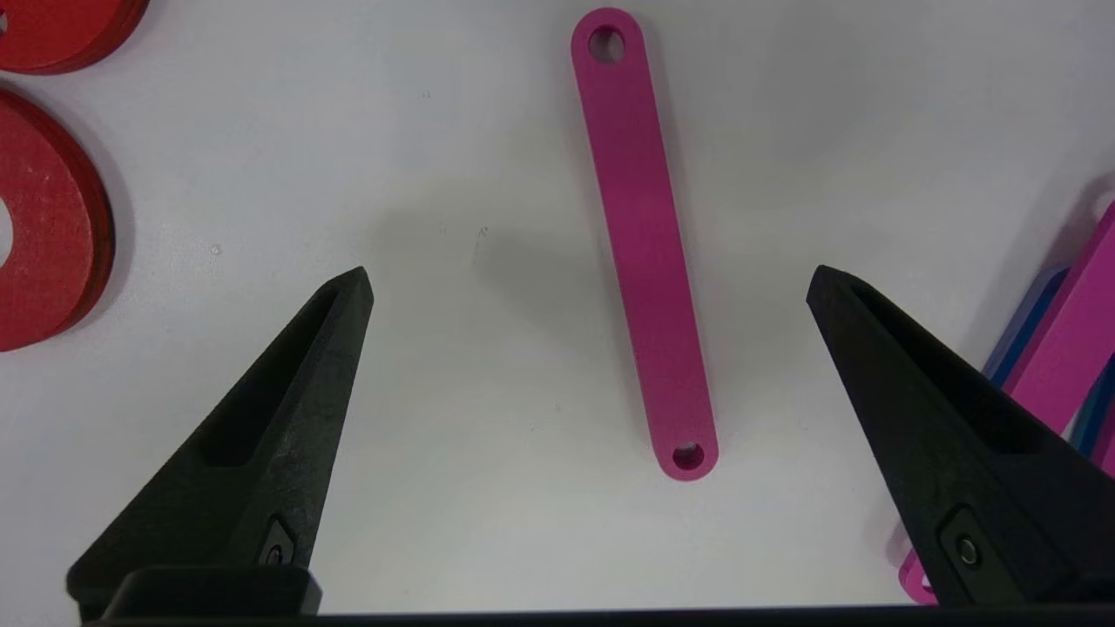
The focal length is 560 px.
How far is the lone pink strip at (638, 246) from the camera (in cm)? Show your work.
True span ~ 1.8 cm
Edges: (613, 251), (680, 238)
Span in the image = sqrt((680 - 613)**2 + (251 - 238)**2) = 68 px
Depth = focal length * true span / span in the image = 560 * 1.8 / 68 = 14.8 cm
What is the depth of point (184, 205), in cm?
15.2
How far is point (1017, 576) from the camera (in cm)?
6.7
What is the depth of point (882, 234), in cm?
15.3
